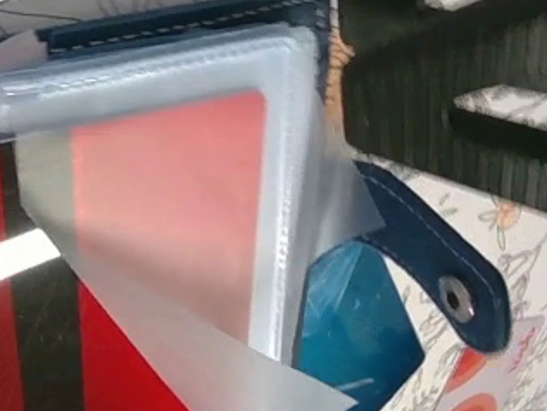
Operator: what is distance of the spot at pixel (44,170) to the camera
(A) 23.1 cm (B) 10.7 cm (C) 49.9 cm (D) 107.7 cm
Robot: (B)
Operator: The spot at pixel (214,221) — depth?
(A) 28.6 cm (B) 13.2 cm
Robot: (B)
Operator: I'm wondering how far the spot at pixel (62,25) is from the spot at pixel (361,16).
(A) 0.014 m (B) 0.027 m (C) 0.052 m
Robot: (C)
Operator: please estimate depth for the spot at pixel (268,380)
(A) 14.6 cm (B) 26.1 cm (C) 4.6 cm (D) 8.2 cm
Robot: (A)
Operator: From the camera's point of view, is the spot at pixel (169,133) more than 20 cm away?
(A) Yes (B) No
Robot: (B)
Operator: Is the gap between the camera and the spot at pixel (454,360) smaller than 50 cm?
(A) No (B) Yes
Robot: (B)
